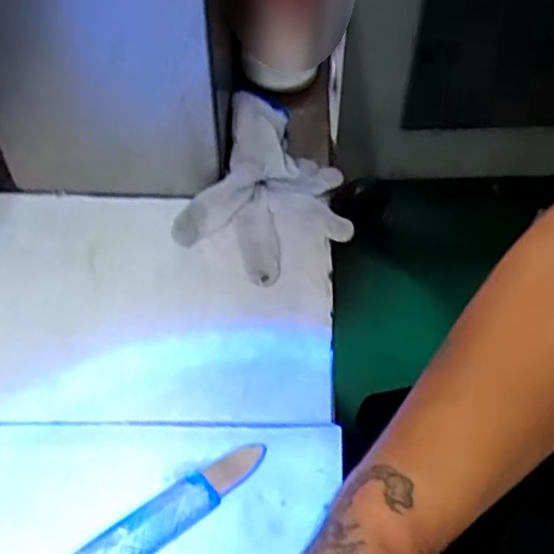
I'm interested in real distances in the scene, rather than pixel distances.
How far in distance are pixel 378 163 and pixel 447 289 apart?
28.1 cm

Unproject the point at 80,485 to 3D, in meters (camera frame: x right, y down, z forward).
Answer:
(-0.124, 0.132, 0.455)

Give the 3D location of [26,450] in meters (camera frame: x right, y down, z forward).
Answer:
(-0.161, 0.111, 0.463)

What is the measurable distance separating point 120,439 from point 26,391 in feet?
0.248

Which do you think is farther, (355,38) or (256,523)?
(355,38)

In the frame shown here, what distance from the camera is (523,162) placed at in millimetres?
1425

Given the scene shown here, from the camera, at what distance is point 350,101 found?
4.178 feet

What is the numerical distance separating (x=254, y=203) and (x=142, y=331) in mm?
139

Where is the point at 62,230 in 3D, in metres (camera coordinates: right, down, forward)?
(-0.167, -0.036, 0.567)

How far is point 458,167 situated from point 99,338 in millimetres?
1074

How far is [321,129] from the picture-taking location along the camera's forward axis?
64.2 centimetres

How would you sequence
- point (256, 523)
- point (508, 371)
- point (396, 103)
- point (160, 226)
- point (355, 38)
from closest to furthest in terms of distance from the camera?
point (508, 371), point (256, 523), point (160, 226), point (355, 38), point (396, 103)

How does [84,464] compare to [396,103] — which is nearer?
[84,464]

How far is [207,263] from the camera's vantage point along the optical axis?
55.2 centimetres

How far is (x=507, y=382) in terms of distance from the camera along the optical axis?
336 mm

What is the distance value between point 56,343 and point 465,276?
104.8 cm

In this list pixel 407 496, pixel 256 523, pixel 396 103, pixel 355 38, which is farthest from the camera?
pixel 396 103

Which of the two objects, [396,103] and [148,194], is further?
[396,103]

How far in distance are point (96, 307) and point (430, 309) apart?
0.889 m

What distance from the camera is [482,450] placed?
321 mm

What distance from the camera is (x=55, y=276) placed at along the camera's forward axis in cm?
54.2

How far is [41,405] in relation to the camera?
483 millimetres

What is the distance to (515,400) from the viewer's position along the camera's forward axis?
0.333m
